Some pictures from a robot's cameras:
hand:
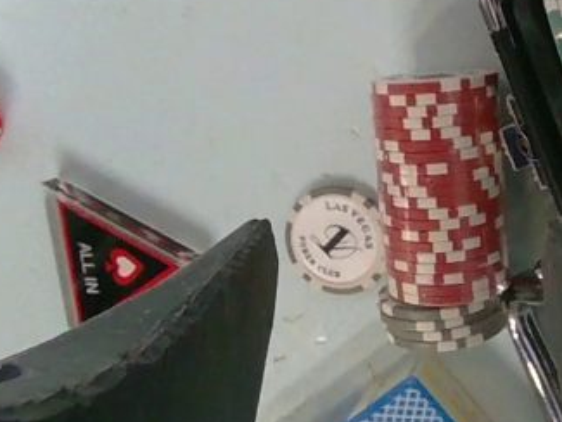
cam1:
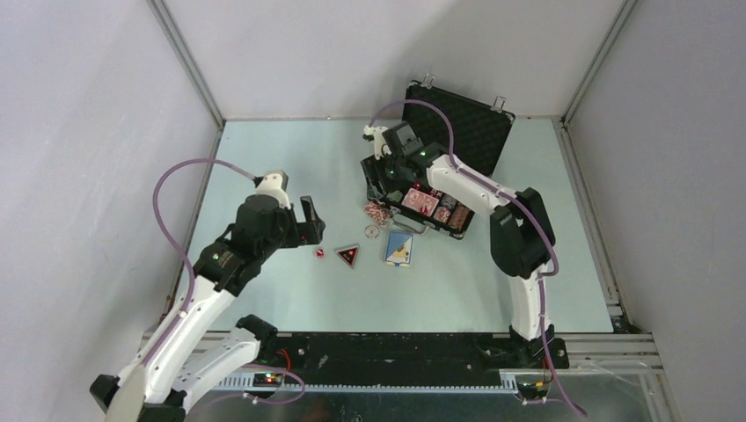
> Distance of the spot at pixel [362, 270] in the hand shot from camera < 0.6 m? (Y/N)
Y.
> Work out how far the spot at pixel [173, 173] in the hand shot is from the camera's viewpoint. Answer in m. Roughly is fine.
~0.29 m.
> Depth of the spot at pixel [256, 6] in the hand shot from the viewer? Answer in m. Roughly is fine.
~0.26 m.
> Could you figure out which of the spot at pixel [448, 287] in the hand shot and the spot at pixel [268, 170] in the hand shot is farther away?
The spot at pixel [268, 170] in the hand shot.
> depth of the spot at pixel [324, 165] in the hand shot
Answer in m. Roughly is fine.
~0.27 m.
